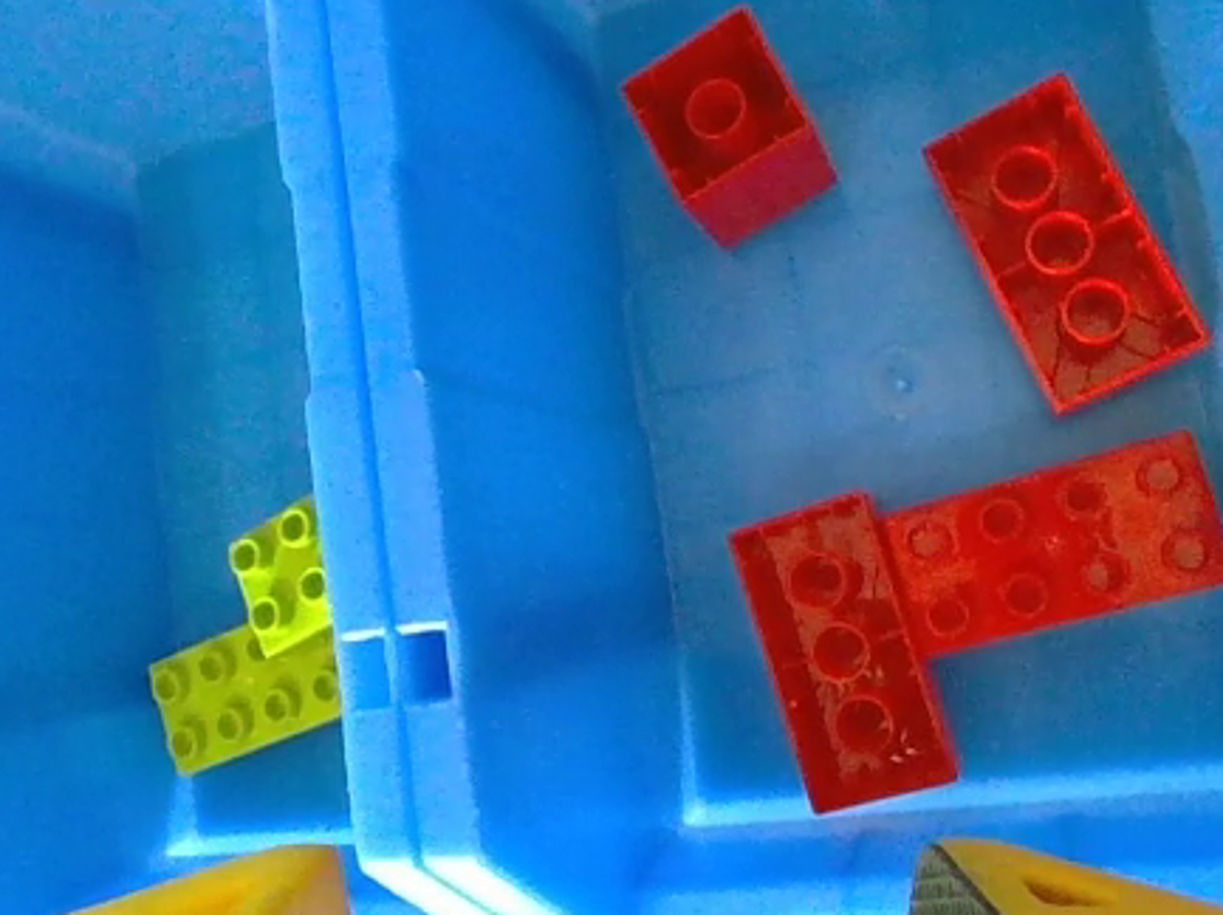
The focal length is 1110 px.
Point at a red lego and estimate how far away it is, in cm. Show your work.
Pixel: (730, 131)
Edges: (681, 46), (778, 218)
Size in the image = sqrt((778 - 681)^2 + (218 - 46)^2) = 197 px
Real size: about 4.5 cm
Depth = focal length * real size / size in the image = 1110 * 4.5 / 197 = 25.4 cm
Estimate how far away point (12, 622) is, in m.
0.275
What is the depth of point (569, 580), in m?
0.218
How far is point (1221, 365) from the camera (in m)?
0.219
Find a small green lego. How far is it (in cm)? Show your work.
Pixel: (278, 560)
Edges: (267, 519), (304, 638)
Size in the image = sqrt((304 - 267)^2 + (638 - 519)^2) = 125 px
Real size: about 3.2 cm
Depth = focal length * real size / size in the image = 1110 * 3.2 / 125 = 28.4 cm
